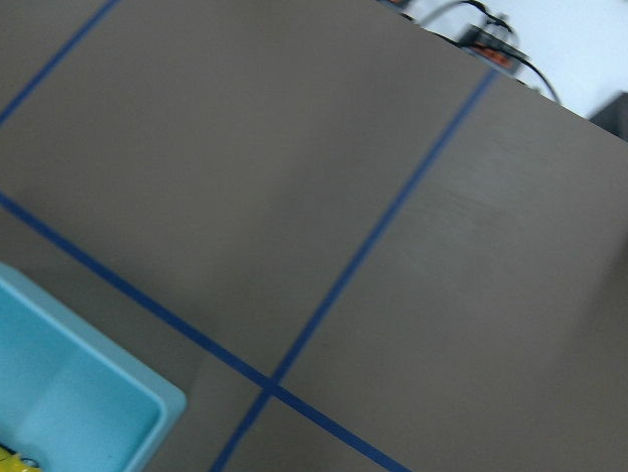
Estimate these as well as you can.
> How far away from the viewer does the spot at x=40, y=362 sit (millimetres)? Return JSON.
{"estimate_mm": 417}
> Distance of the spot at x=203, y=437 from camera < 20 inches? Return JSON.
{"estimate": true}
